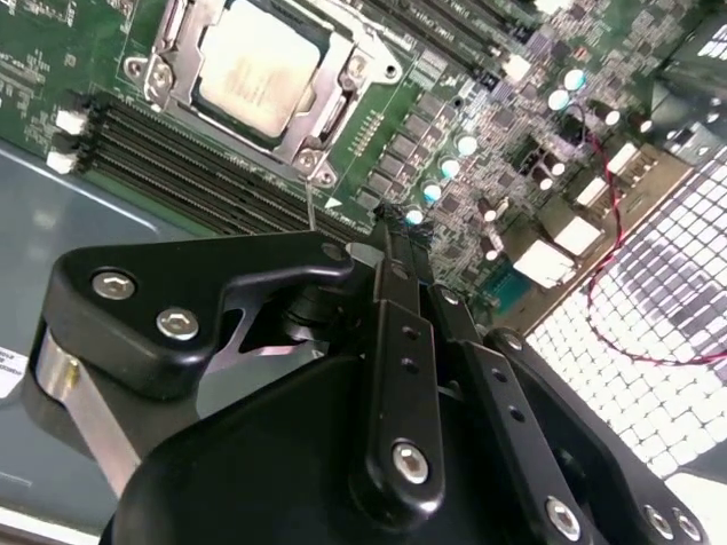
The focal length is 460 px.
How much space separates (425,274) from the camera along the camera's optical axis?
0.133 meters

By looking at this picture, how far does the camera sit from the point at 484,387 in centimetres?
8.6

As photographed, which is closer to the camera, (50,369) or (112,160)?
(50,369)

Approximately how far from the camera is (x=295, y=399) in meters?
0.073

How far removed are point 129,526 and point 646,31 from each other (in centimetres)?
22.8

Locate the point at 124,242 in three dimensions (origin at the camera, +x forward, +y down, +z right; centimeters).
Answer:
(20.7, -1.4, -11.0)

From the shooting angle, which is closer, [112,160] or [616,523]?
[616,523]

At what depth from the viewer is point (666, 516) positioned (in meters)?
0.078

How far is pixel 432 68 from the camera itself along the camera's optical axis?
189 mm

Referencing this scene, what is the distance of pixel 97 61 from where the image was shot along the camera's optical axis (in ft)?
0.626

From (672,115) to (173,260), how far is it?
0.204 m

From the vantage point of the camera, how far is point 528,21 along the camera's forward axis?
0.170 metres

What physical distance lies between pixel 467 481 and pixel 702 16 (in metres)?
0.207

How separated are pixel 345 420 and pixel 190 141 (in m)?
0.175

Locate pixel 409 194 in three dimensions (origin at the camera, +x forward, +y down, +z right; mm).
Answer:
(219, -38, 22)

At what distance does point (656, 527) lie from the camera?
0.074 meters

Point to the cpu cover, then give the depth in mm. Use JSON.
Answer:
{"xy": [342, 92], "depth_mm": 191}

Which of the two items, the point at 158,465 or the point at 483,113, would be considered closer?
the point at 158,465
